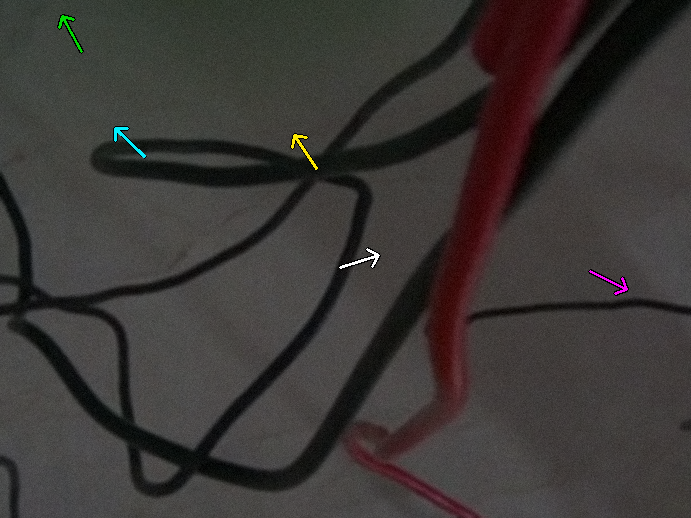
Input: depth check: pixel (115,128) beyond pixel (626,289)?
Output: No
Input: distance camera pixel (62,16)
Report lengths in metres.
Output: 0.279 m
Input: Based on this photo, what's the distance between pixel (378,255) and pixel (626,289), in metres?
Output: 0.119 m
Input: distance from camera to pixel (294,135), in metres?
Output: 0.307 m
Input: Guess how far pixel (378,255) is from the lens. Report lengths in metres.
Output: 0.309 m
